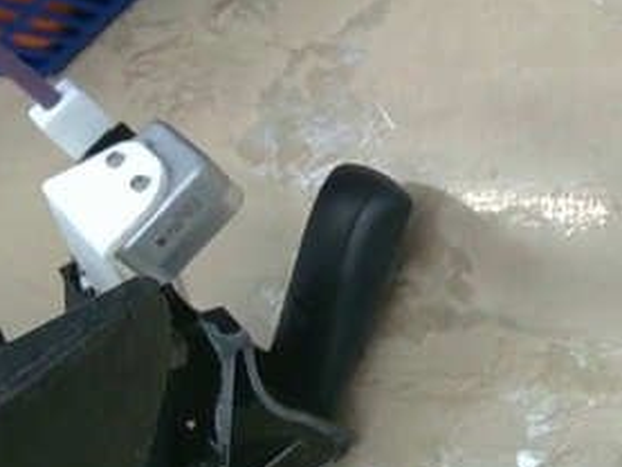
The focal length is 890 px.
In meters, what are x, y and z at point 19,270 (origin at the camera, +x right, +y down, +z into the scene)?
(-0.178, 0.022, 0.574)

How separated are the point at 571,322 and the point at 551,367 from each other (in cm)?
2.1

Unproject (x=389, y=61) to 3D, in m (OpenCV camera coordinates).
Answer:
(0.039, -0.084, 0.429)

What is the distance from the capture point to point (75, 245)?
297 mm

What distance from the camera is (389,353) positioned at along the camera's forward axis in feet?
1.346

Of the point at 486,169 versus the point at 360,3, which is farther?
the point at 360,3

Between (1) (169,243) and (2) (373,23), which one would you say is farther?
(2) (373,23)

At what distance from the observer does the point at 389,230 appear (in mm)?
375

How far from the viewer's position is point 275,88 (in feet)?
1.542

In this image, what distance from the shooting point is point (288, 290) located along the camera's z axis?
406 millimetres

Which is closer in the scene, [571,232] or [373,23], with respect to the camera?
[571,232]

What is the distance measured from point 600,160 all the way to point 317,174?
0.146 meters

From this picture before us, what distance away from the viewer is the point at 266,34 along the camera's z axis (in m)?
0.479

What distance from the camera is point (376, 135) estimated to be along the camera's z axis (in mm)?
428

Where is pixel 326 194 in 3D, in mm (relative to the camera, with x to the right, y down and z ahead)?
(8, -17, 386)

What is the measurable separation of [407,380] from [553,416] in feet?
0.234

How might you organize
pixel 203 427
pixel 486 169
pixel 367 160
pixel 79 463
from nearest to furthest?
pixel 79 463 → pixel 203 427 → pixel 486 169 → pixel 367 160

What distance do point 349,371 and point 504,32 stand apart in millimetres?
168

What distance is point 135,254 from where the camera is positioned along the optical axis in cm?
28.1

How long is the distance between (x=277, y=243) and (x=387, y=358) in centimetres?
8.7

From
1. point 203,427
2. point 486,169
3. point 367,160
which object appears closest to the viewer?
point 203,427

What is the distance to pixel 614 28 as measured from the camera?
1.189ft

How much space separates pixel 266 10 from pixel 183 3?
0.063 meters
